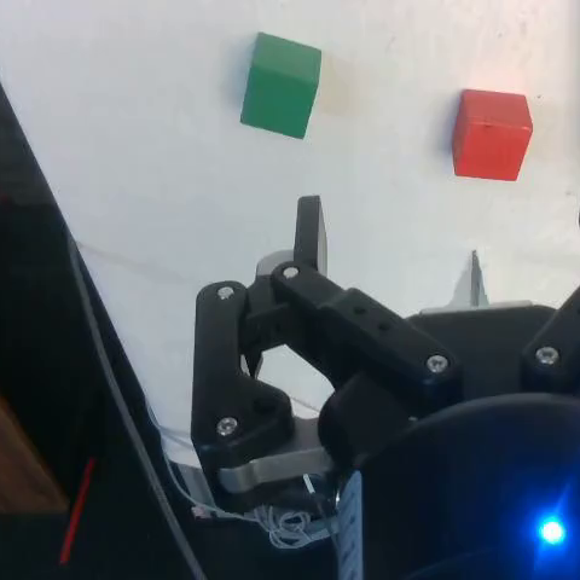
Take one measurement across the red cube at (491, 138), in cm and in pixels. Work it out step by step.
Real size ≈ 6.7 cm
Edges: (488, 179), (496, 92)
Size in pixels = √((496 − 488)² + (179 − 92)²) = 87 px
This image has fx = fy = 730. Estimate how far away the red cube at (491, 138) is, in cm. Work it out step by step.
Distance from the camera = focal length × real size ÷ size in pixels = 730 × 6.7 ÷ 87 = 56.2 cm
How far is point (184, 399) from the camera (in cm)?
88.2
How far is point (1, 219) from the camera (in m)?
1.397
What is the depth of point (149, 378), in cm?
85.5
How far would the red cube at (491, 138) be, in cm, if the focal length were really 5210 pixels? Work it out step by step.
Distance from the camera = focal length × real size ÷ size in pixels = 5210 × 6.7 ÷ 87 = 401.2 cm
